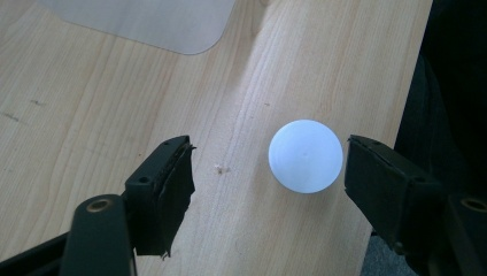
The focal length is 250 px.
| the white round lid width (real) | 4.0 centimetres |
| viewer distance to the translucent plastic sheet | 21.7 centimetres |
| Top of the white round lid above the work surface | 5.3 centimetres |
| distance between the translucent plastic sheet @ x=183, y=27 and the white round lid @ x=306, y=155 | 15.9 centimetres |
